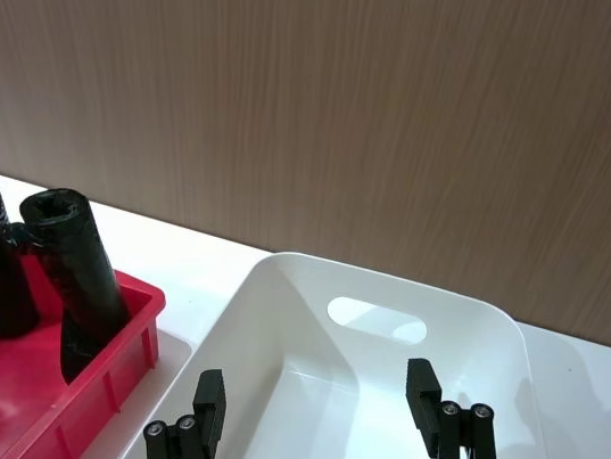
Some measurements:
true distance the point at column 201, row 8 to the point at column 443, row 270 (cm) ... 35.3
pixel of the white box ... column 478, row 320
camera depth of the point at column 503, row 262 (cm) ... 45.0
